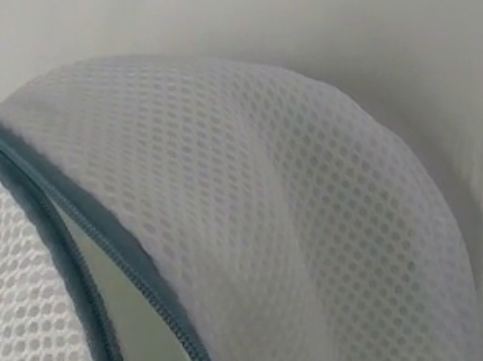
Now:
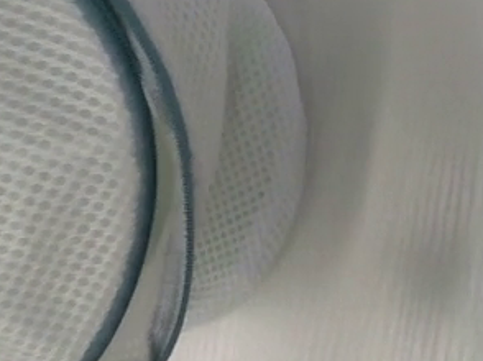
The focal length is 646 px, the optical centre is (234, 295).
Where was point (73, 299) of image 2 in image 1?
moved
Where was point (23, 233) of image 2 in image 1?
moved
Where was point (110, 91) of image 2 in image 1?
moved
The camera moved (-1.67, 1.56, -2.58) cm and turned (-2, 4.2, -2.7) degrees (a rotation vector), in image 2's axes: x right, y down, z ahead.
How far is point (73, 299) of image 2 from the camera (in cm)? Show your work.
Match in image 1: it moved, so can't triangulate
Depth ≈ 18.6 cm
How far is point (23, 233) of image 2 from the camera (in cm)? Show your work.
Match in image 1: it moved, so can't triangulate
Depth ≈ 18.3 cm
